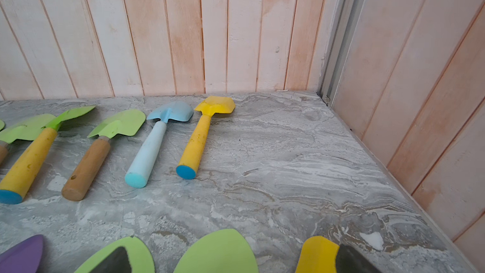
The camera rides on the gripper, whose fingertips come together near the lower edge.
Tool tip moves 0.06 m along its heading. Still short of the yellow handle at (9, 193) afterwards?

yes

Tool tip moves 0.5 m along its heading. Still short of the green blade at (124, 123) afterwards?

no

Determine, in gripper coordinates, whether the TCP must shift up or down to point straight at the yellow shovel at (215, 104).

In the gripper's own frame, the vertical direction toward the yellow shovel at (215, 104) is down.

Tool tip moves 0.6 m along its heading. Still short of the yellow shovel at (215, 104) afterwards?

no

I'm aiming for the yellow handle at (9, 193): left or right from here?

My answer: left.

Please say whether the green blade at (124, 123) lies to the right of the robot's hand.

no

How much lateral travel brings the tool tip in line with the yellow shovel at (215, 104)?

I'd say 3.9 cm left.

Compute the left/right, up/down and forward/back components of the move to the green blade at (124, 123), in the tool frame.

The fingertips will meet the green blade at (124, 123) after a gripper-frame move of 17.9 cm left, 4.8 cm down and 25.2 cm forward.

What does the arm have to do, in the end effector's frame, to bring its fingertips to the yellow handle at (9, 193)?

It's 24.6 cm left, 6.8 cm down and 11.7 cm forward.

